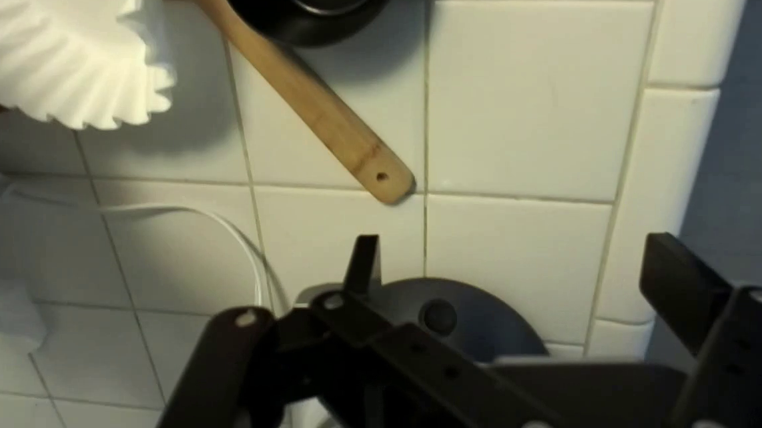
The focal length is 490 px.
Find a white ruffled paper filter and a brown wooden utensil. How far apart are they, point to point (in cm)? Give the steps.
White ruffled paper filter: at (83, 67), depth ≈ 27.1 cm
Brown wooden utensil: at (353, 142), depth ≈ 28.1 cm
Offset across the image ≈ 15.4 cm
Depth offset = 28.1 - 27.1 = 1.0 cm
Distance = √(offset across the image² + depth offset²) = √(15.4² + 1.0²) = 15.4 cm
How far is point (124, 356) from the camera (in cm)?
40.2
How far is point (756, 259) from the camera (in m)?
1.357
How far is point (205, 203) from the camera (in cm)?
32.3
